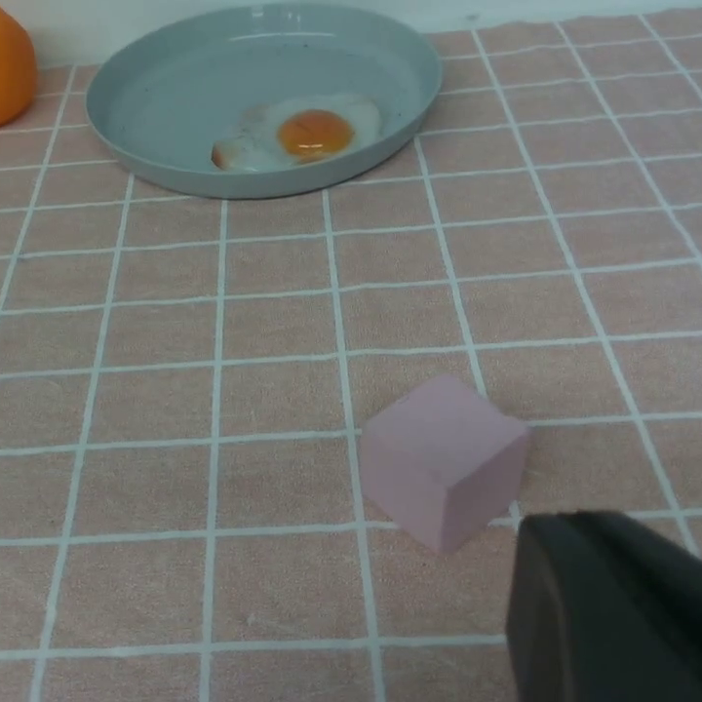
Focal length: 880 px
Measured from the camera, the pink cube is 0.253 metres away.
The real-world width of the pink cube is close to 0.049 metres.
